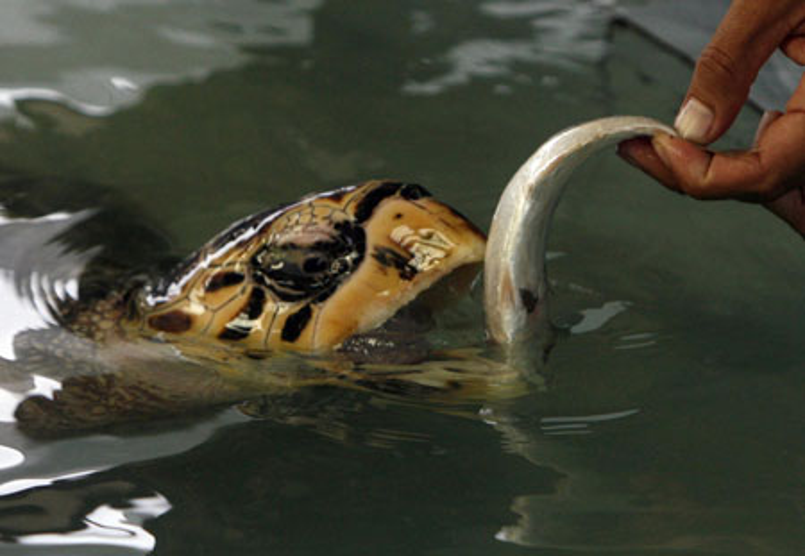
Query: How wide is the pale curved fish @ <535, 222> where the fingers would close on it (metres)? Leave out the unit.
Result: 0.02
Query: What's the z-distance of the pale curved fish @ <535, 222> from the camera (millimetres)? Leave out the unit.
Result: 538
